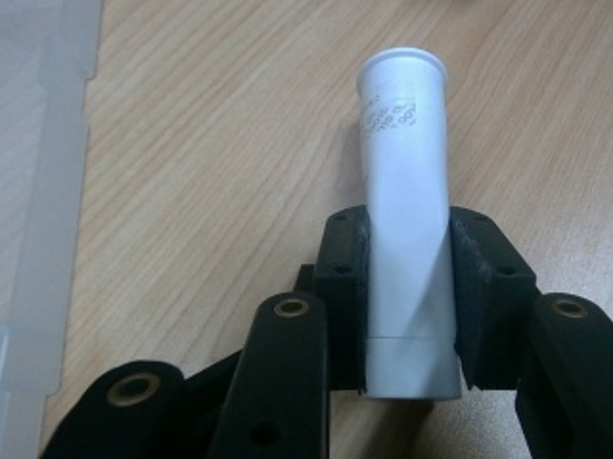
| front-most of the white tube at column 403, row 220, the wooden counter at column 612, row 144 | the white tube |
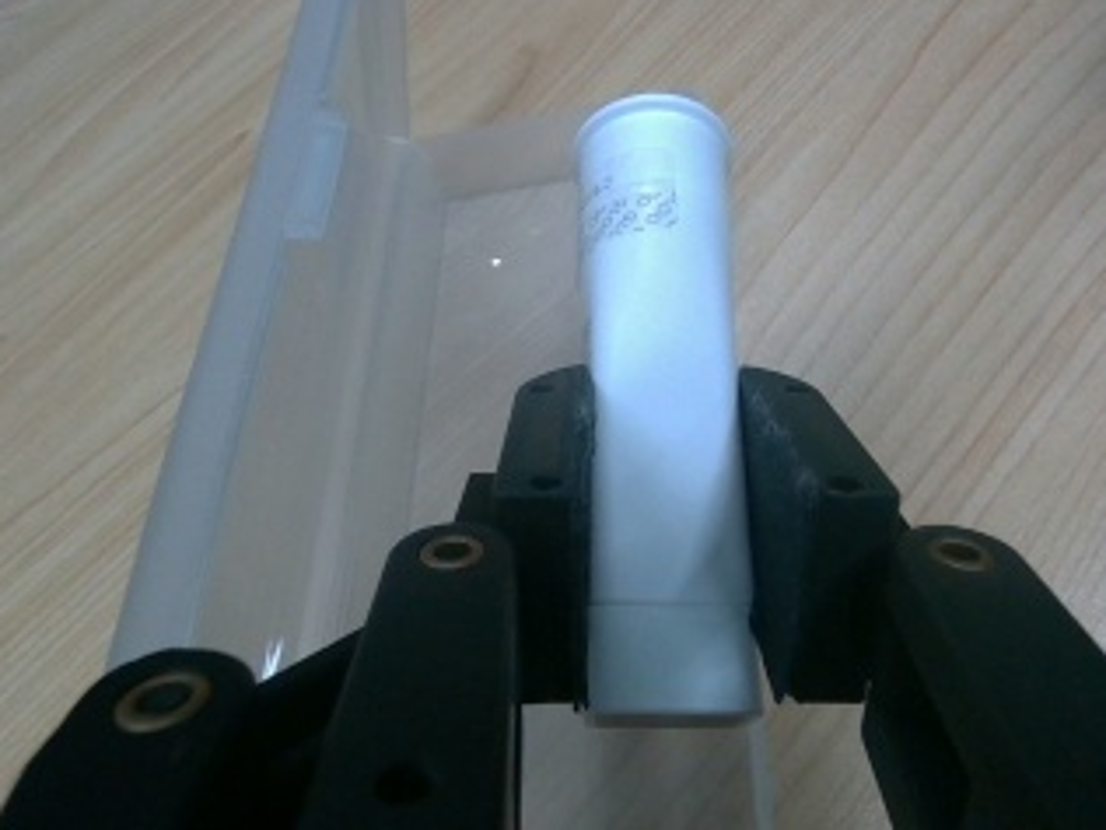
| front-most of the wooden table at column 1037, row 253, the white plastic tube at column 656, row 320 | the white plastic tube |
